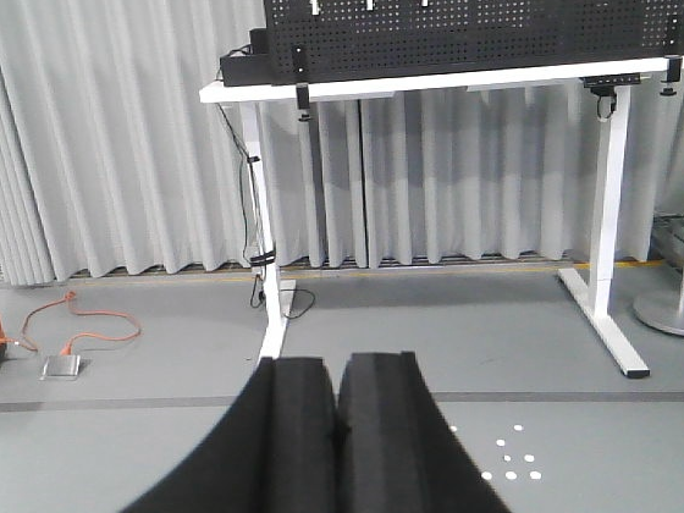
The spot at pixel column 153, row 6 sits 2.06 meters from the camera.
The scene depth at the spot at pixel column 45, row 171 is 2.33 meters.
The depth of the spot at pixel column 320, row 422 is 0.10 meters.
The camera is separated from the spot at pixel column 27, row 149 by 2.26 meters.
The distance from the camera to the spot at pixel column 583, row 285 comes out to 2.15 meters.
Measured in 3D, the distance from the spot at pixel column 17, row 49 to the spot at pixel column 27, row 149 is 0.36 meters.
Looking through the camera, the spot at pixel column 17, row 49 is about 2.14 meters away.
